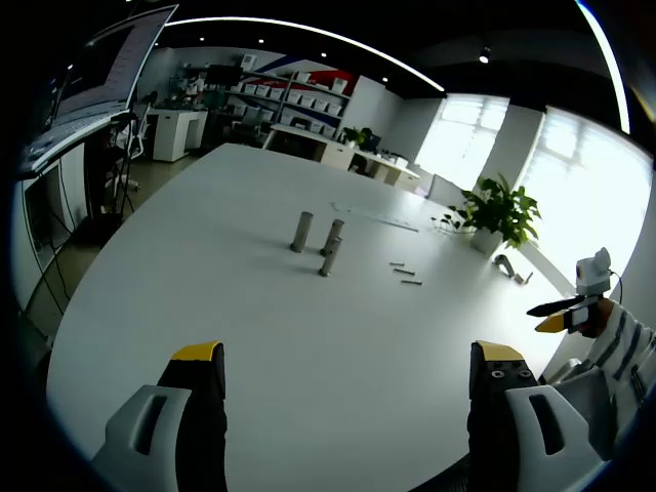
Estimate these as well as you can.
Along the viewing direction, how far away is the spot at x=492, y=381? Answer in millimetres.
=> Roughly 61 mm.
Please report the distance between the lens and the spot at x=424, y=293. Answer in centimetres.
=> Roughly 38.4 cm.
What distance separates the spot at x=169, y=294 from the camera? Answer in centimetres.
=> Roughly 18.6 cm.
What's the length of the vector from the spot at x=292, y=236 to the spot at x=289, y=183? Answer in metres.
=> Roughly 0.298 m.
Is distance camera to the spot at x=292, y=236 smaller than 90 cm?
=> Yep.
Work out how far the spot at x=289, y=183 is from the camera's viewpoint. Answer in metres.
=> Roughly 0.617 m.
